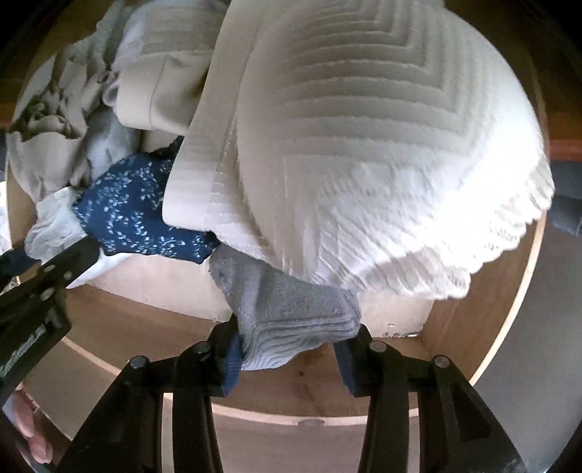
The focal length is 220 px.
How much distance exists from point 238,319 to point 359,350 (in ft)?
0.173

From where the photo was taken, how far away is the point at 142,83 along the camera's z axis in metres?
0.074

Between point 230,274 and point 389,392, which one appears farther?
point 230,274

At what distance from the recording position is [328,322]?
8.6cm

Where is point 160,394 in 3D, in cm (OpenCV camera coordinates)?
(-4.8, 5.6, 6.1)

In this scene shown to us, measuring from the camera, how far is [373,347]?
0.077 metres

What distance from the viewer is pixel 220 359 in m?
0.072

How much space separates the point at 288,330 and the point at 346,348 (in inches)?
0.99

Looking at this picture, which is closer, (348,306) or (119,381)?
(119,381)

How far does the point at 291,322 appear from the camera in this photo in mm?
88

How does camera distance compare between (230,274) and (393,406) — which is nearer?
(393,406)

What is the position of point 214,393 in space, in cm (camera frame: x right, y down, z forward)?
(-2.7, 5.3, 6.4)

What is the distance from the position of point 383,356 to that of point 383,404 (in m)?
0.024

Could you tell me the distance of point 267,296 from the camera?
0.094m

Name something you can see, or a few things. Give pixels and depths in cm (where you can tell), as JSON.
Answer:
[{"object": "grey sock", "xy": [291, 313], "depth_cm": 8.9}, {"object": "bra", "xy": [364, 146]}, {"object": "drawer", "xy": [109, 320]}]

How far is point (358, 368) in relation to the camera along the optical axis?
0.233ft

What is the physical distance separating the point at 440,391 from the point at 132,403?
0.328 feet

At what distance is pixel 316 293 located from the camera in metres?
0.090
